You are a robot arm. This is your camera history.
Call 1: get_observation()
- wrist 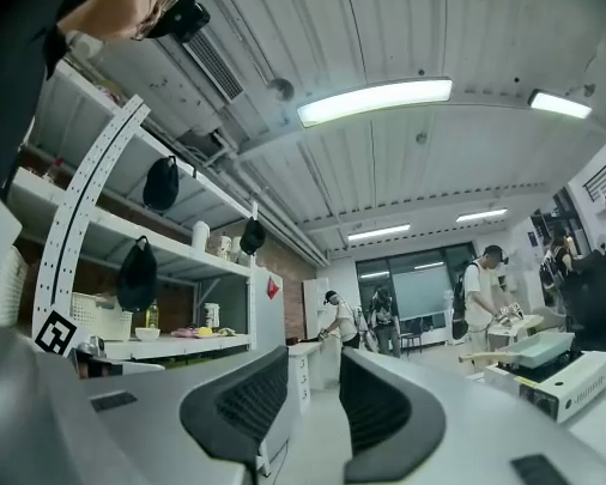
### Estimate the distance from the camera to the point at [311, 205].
3.17 meters

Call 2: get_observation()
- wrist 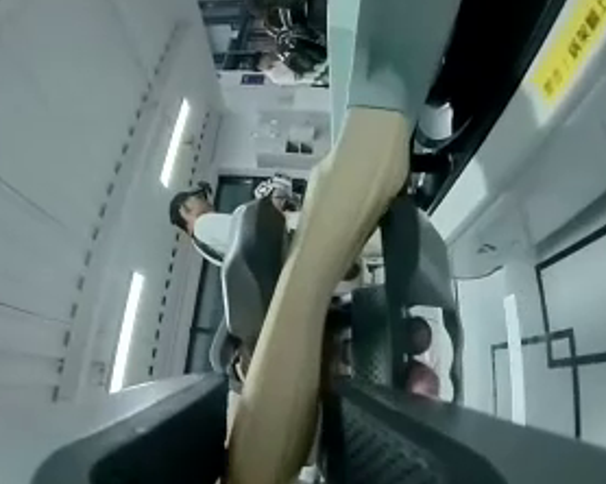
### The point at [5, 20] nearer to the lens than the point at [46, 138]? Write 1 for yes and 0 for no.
1

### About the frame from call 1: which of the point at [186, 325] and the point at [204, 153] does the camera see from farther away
the point at [204, 153]

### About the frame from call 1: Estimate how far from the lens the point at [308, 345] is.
2.20 meters

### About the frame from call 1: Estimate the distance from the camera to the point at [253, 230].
1.24 meters

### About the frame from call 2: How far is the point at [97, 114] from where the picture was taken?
2.56 meters

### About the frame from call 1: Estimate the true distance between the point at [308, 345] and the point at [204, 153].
2.67 meters

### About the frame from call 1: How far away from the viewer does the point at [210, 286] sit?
1.34 meters

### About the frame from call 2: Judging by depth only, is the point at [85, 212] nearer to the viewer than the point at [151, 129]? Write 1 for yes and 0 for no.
1

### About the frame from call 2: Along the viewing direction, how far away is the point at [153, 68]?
3.41 meters

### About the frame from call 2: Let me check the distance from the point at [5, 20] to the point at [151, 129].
1.91 meters

